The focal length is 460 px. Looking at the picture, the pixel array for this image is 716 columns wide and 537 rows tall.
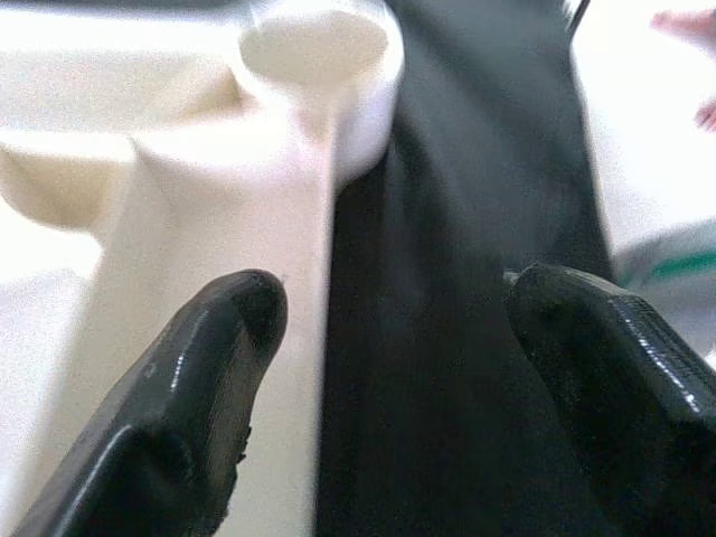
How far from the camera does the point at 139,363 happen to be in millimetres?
65

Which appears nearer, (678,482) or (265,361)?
(678,482)

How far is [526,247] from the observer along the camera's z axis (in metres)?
0.210

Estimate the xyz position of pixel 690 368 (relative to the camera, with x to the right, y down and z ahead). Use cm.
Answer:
(4.3, 1.3, 6.0)

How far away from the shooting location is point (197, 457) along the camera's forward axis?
0.060 metres

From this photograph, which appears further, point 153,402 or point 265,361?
point 265,361

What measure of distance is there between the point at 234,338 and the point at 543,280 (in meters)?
0.058

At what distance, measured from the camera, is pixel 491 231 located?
0.215 metres

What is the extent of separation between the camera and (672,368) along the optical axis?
0.060 meters

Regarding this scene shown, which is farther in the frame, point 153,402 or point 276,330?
point 276,330

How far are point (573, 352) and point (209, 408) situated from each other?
0.058 metres

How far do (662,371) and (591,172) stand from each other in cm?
19.8

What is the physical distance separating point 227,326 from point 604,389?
58mm

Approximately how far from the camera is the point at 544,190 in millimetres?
226

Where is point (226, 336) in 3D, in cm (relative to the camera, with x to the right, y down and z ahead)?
(-2.1, 1.1, 7.1)

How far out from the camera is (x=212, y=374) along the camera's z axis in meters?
0.064

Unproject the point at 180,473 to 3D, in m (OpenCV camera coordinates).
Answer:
(-0.024, 0.027, 0.059)

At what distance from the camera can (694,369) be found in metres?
0.060

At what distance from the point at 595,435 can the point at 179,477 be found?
6.1 centimetres

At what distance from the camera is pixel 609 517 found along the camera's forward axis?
0.068m

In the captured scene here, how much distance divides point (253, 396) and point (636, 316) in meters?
0.065
